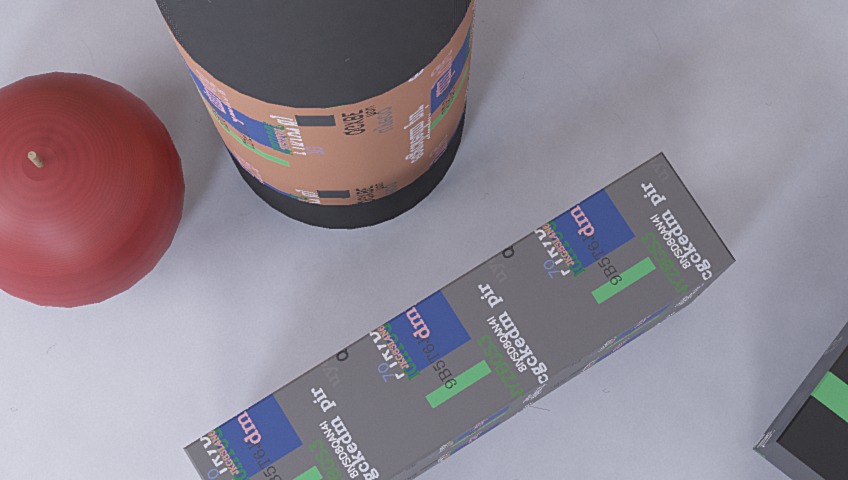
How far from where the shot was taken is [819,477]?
20.05 inches

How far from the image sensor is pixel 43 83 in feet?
1.665

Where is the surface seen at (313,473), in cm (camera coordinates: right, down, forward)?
(-3.2, 6.8, 45.9)

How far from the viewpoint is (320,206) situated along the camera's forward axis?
52.6cm

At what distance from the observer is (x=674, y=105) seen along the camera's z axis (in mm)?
570

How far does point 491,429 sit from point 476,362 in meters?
0.084

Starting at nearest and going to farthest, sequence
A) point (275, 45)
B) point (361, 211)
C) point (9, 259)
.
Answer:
1. point (275, 45)
2. point (9, 259)
3. point (361, 211)

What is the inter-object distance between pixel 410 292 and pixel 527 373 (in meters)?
0.101

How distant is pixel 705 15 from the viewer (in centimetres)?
57.7

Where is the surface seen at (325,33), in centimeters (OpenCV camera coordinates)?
(-2.2, -4.6, 35.2)

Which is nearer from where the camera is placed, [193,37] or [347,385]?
[193,37]

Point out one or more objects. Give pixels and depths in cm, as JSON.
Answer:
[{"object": "box", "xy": [482, 342], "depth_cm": 46.6}]

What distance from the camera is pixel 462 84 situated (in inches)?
19.03

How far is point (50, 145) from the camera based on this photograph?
0.492m

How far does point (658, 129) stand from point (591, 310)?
12.2 cm

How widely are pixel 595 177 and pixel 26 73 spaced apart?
21.0 centimetres

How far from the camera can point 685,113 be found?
56.9 cm

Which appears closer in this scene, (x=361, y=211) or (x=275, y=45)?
(x=275, y=45)
